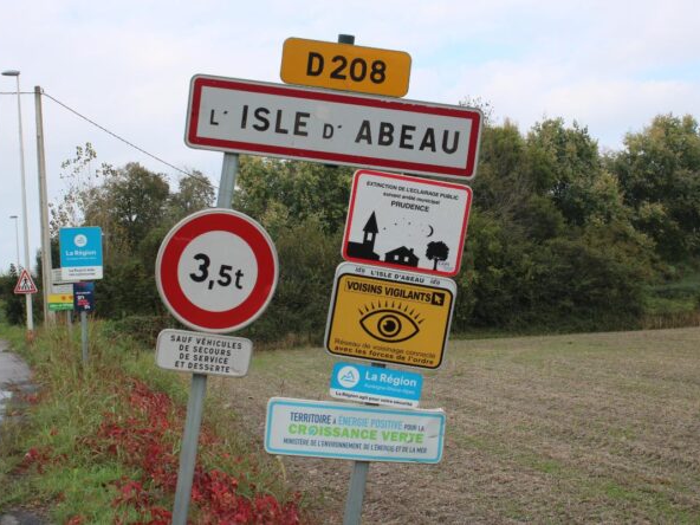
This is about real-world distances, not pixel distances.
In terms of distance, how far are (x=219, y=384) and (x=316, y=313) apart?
23587mm

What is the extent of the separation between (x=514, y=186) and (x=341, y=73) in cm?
4758

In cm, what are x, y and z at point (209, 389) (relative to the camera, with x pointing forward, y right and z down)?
(1239, -193, 175)

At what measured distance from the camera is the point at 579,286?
44.7 meters

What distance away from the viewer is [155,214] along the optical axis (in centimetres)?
6753

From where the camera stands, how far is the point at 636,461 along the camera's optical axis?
9.71 meters

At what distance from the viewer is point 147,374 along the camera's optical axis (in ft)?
41.7

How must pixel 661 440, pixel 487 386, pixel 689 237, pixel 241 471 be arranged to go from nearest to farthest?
pixel 241 471
pixel 661 440
pixel 487 386
pixel 689 237

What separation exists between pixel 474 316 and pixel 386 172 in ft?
133

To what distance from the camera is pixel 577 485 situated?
8.47m

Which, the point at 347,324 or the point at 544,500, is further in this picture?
the point at 544,500

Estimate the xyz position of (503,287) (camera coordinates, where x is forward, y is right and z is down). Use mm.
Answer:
(44104, 7425, 1233)

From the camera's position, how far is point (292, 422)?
3.85 m

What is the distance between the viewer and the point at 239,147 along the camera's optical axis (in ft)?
13.1

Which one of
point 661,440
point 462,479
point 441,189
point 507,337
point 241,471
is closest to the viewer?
point 441,189

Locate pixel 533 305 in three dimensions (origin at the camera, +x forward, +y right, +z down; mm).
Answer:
(44738, 9037, 2122)

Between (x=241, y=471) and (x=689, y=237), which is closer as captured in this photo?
(x=241, y=471)

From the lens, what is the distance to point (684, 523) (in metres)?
7.02

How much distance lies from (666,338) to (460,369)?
14.1 m

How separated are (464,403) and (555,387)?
3.33 metres

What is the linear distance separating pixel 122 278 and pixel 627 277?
967 inches

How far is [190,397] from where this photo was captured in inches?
161
